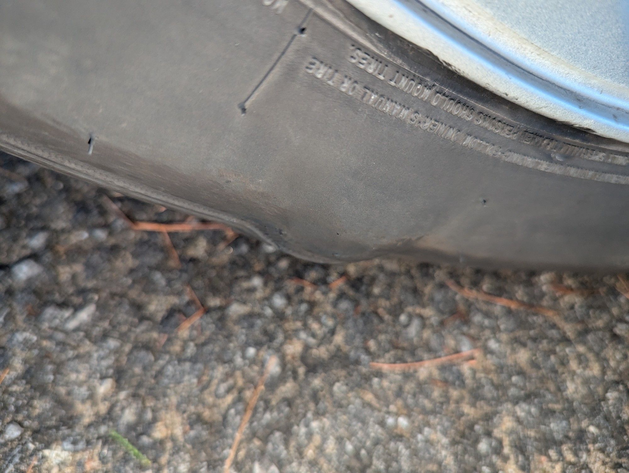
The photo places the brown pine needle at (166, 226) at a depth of 28.9 cm.
